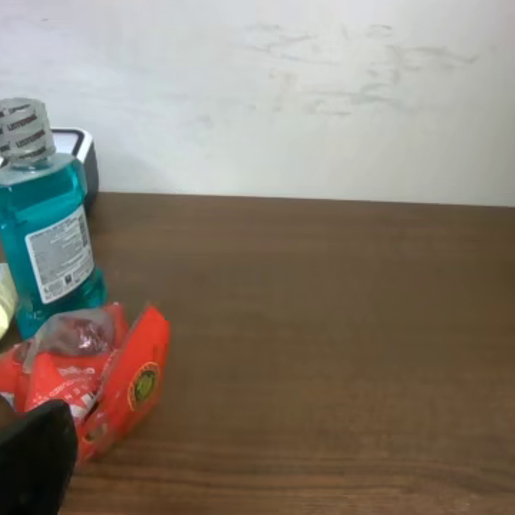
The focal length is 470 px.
Give me the fingertip distance to the bottle. A rough figure will do. Reply in plain English.
Answer: Roughly 28 centimeters.
